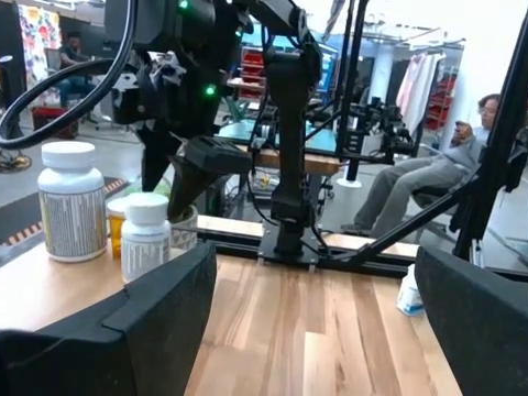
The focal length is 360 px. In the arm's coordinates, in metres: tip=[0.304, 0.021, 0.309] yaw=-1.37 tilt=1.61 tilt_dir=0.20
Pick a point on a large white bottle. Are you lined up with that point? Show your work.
Large white bottle: pixel (70, 198)
Spot straight below the gripper: below the image
Error right in the image ~ -0.242 m
Error up in the image ~ 0.270 m
Image right, in the arm's axes = (cos(yaw), sin(yaw)) = (cos(-1.37), sin(-1.37)) = (0.199, -0.980)
Image up, in the arm's axes = (-sin(yaw), cos(yaw)) = (0.980, 0.199)
Move = error right * image right + error up * image up = -0.242 * (0.199, -0.980) + 0.270 * (0.980, 0.199) = (0.216, 0.291) m
Goal = tip + move = (0.304, 0.021) + (0.216, 0.291) = (0.520, 0.312) m
Distance to move = sqrt(0.216**2 + 0.291**2) = 0.362 m
Lined up (within 0.02 m)? 0.362 >= 0.02, so no
